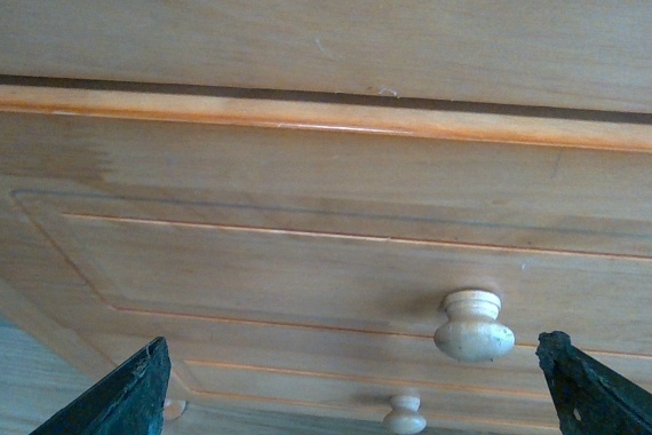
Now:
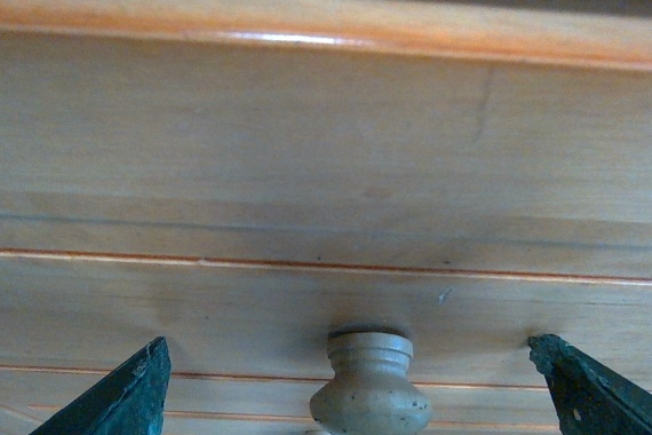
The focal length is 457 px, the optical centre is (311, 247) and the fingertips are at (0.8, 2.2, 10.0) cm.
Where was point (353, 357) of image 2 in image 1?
[463, 305]
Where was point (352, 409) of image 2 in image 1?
[466, 333]
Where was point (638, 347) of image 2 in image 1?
out of view
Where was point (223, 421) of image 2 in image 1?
[331, 381]
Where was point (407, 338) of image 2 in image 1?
[497, 296]
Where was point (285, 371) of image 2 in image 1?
[402, 326]
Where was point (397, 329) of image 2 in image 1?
[492, 289]
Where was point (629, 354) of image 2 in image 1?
[647, 318]
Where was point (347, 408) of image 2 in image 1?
[463, 332]
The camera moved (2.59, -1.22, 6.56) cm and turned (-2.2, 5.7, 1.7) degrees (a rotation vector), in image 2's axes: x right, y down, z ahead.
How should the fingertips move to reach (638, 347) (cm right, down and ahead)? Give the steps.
Same point in image 1: out of view, so can't triangulate
Depth ≈ 10.4 cm
Right of the camera = (x − centre x) × depth / focal length = (638 − 311) × 10.4 / 457 = 7.4 cm
Down from the camera = (y − centre y) × depth / focal length = (347 − 247) × 10.4 / 457 = 2.3 cm
Offset = (right, down, depth) − fingertips = (7.4, 2.3, 10.4) − (0.8, 2.2, 10.0) = (6.6, 0.1, 0.4) cm
Between the fingers? no
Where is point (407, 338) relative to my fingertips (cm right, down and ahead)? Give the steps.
Same point in image 1: (497, 296)
Lens distortion: small
Corrected for the turn = (497, 296) rotated by (2.2, -5.7, -1.7) degrees = (446, 272)
Parallax in y = 272 − 338 = -66 px
Pixels from centre = 272 − 247 = 25 px
Depth = (focal length × move down − pixels from centre × move ahead) / parallax = (457 × (-1.22) − 25 × 6.56) / (-66) = (-557.54 − 164) / (-66) = -721.54 / (-66) = 10.9 cm
Right of the camera = (x − centre x) × depth / focal length = (407 − 311) × 10.9 / 457 = 2.3 cm
Down from the camera = (y − centre y) × depth / focal length = (338 − 247) × 10.9 / 457 = 2.2 cm
Offset = (right, down, depth) − fingertips = (2.3, 2.2, 10.9) − (0.8, 2.2, 10.0) = (1.5, 0.0, 0.9) cm
Between the fingers? maybe
